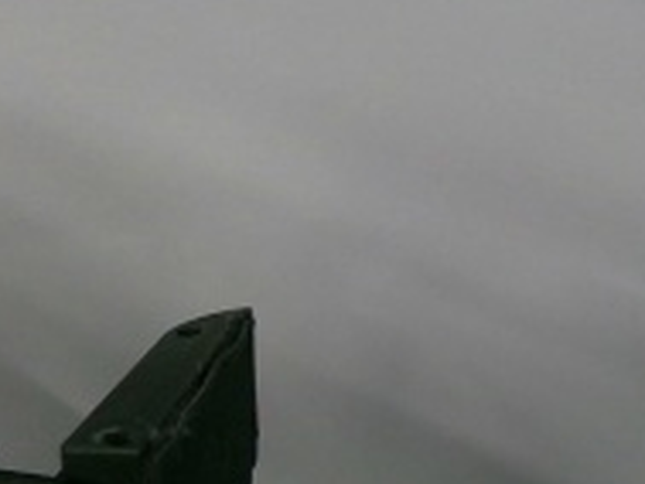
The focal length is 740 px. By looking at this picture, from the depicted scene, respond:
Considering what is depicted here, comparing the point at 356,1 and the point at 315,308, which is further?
the point at 356,1

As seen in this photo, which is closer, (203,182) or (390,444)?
(390,444)

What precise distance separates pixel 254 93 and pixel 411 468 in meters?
0.105

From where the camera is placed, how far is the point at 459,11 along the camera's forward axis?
0.194m

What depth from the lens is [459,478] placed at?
0.137m

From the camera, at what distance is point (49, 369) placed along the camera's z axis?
0.172 meters

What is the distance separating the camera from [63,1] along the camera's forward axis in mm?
232

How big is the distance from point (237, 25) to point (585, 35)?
93mm

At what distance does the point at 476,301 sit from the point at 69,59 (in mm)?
137

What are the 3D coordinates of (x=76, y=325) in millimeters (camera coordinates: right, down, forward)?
(-55, 20, 176)

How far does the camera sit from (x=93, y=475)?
0.067m

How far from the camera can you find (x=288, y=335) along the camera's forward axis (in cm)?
16.1

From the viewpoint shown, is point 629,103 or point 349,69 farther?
point 349,69

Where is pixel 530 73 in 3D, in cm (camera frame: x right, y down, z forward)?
(5.1, -4.1, 17.9)

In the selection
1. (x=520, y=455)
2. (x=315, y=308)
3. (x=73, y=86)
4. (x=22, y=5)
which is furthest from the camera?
(x=22, y=5)

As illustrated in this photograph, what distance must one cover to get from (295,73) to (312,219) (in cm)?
4.5

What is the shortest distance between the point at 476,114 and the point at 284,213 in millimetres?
51

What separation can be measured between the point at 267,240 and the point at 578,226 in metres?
0.070

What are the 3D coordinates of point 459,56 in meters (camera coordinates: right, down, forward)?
(0.035, -0.046, 0.187)

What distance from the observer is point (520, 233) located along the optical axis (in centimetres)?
15.9

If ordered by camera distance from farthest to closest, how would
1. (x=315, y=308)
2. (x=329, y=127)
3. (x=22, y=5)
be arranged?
(x=22, y=5), (x=329, y=127), (x=315, y=308)

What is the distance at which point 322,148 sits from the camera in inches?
7.23

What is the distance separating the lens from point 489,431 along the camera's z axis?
14.0 centimetres
